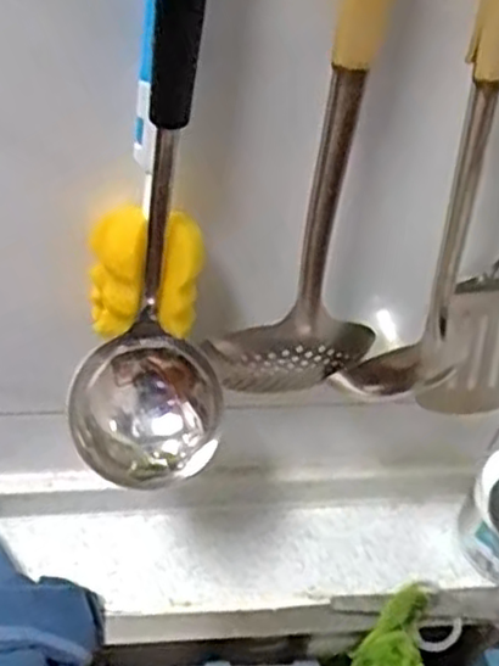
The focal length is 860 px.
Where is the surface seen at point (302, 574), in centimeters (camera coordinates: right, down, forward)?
(3.7, 17.3, 63.3)

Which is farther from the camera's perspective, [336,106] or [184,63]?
[336,106]

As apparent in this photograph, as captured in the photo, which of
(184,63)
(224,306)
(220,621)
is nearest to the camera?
(184,63)

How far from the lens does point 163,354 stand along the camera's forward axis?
46.9 centimetres

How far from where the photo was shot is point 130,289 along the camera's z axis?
0.445m

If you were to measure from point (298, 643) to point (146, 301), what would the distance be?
0.286 metres

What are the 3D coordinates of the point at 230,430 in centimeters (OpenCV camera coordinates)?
(-1.4, 7.0, 62.8)

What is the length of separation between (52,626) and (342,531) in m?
0.231

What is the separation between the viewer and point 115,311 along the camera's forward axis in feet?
1.490

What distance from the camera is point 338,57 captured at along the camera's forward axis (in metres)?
0.379

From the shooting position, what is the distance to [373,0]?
364mm

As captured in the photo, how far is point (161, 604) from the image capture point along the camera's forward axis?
0.601 m

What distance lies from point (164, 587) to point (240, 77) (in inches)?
14.29

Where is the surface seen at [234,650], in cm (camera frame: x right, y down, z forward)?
(-1.1, 21.6, 59.8)

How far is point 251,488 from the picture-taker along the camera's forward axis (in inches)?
25.71

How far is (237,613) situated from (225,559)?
3.9cm

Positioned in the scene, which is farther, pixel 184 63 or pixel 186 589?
pixel 186 589

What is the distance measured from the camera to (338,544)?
0.652 m

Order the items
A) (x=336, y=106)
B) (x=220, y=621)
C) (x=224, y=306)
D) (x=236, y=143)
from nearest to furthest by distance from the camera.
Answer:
(x=336, y=106)
(x=236, y=143)
(x=224, y=306)
(x=220, y=621)

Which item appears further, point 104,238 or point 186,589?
point 186,589

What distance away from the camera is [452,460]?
67.3 centimetres

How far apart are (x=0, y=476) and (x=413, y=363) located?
304mm

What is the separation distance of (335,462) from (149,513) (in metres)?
0.145
